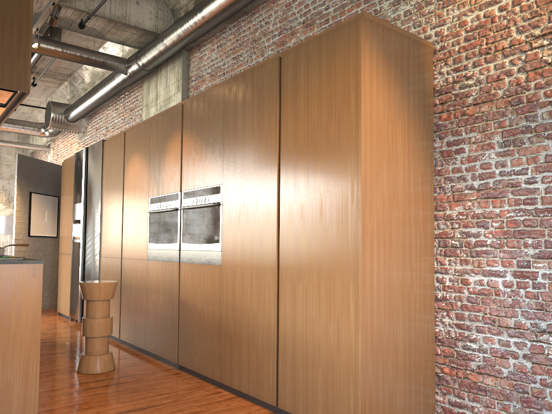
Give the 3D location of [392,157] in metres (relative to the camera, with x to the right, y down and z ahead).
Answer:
(0.85, -0.48, 3.49)

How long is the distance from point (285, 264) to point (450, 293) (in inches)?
51.3

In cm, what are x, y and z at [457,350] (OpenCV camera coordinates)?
(138, 98, 364)

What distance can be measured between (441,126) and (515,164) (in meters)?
0.69

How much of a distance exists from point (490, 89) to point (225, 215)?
2.52 meters

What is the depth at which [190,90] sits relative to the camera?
727 cm

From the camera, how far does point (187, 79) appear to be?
7.29m

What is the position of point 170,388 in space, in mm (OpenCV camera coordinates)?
(-1019, 1602, 4596)

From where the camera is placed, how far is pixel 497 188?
344cm

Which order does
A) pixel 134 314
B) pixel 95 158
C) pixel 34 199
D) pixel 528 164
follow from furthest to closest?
pixel 34 199 → pixel 95 158 → pixel 134 314 → pixel 528 164

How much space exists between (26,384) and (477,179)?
11.9 ft

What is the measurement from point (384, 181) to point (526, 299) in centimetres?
126

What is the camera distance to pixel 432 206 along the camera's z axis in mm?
3779

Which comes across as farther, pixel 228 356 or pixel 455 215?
pixel 228 356

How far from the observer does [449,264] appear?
373cm

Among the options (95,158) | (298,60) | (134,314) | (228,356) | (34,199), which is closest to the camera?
(298,60)

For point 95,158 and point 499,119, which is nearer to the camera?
point 499,119

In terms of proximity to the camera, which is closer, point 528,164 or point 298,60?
point 528,164

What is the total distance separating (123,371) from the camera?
5.23 metres

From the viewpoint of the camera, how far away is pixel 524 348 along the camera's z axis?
327 centimetres

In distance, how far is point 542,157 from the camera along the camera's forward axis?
127 inches

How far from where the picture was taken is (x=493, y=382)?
11.2 feet

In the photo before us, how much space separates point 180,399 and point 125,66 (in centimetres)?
574
